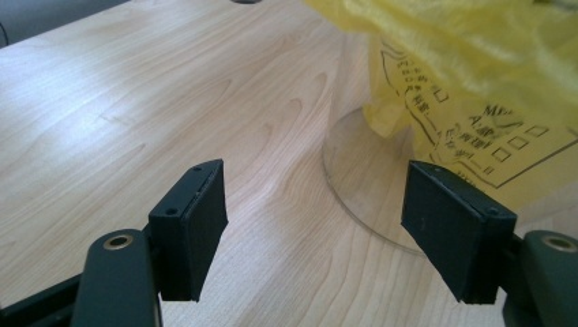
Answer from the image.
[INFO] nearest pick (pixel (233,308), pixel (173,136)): pixel (233,308)
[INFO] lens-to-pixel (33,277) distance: 15.5 cm
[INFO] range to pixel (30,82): 24.5 cm
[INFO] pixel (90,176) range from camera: 19.5 cm
